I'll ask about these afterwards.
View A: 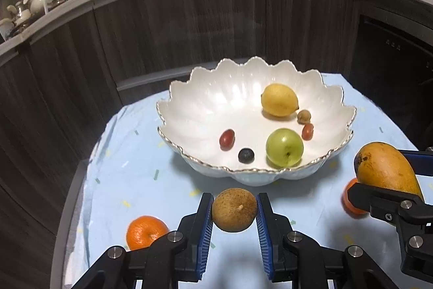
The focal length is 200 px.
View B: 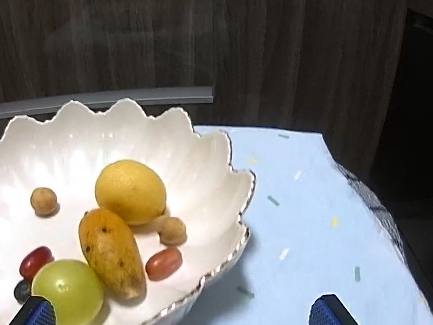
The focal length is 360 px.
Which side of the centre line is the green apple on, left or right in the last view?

left

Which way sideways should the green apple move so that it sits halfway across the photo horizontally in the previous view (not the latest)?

left

